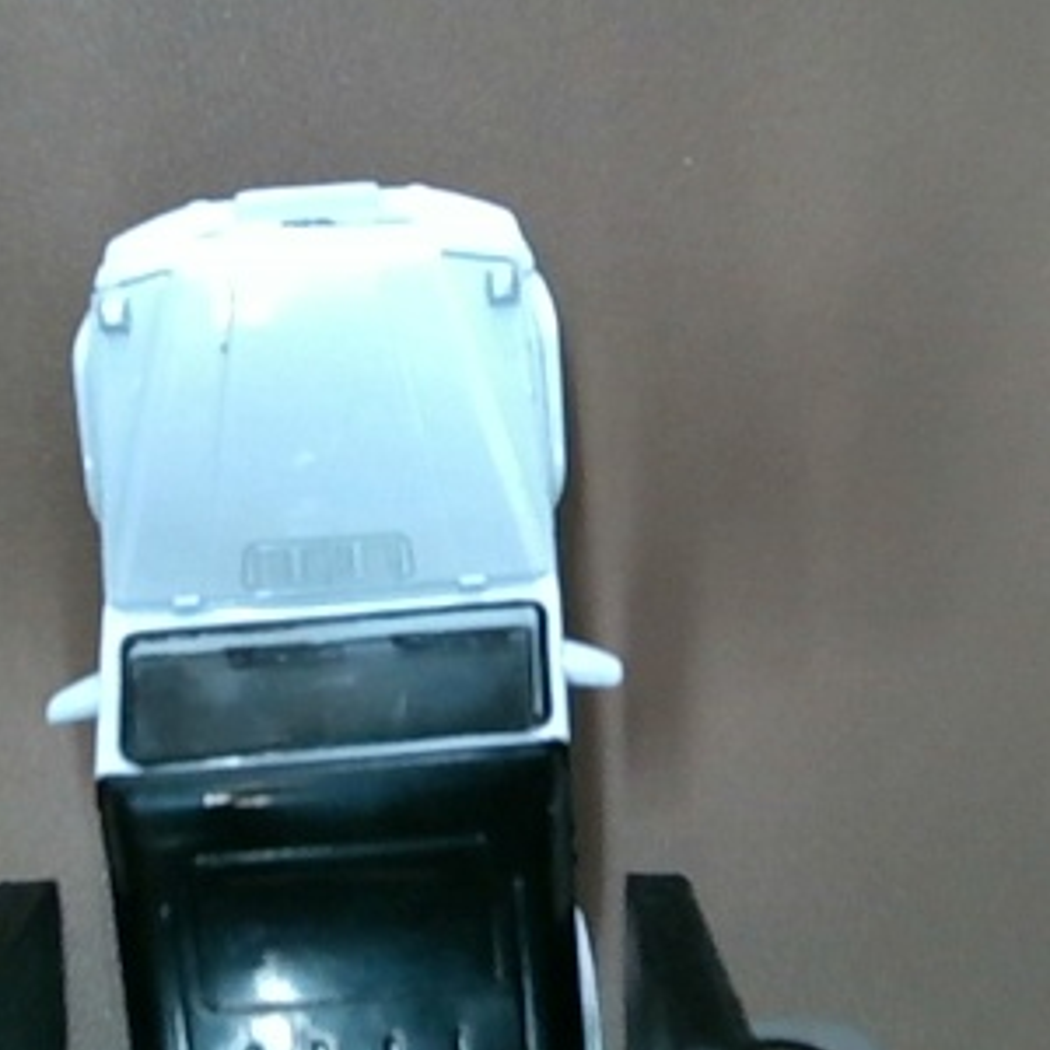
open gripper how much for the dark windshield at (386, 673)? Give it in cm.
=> The real-world width of the dark windshield at (386, 673) is close to 1.1 cm.
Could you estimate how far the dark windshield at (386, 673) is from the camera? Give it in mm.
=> The distance from the camera to the dark windshield at (386, 673) is 128 mm.
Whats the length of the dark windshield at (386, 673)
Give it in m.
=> Measured along its longest side, the dark windshield at (386, 673) is about 0.039 m.
